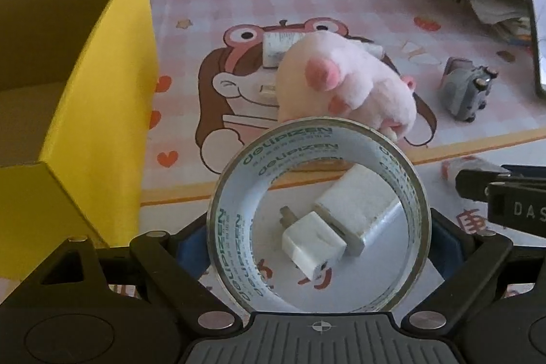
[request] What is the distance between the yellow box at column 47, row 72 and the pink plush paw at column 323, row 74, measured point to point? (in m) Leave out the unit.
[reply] 0.28
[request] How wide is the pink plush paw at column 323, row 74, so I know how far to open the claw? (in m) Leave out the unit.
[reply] 0.02
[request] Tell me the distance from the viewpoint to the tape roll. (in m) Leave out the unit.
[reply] 0.14
